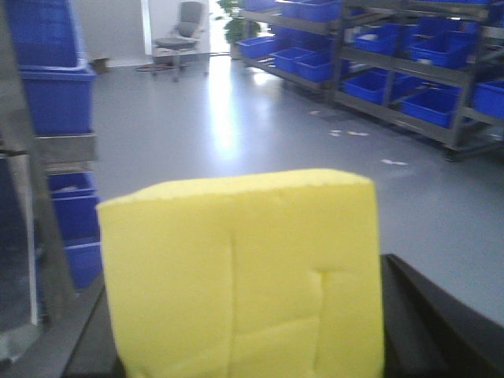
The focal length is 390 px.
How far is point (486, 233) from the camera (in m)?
1.914
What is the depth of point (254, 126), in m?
3.269
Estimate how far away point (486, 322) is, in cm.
7.9
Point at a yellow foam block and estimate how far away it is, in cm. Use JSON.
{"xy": [240, 276], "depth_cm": 8.0}
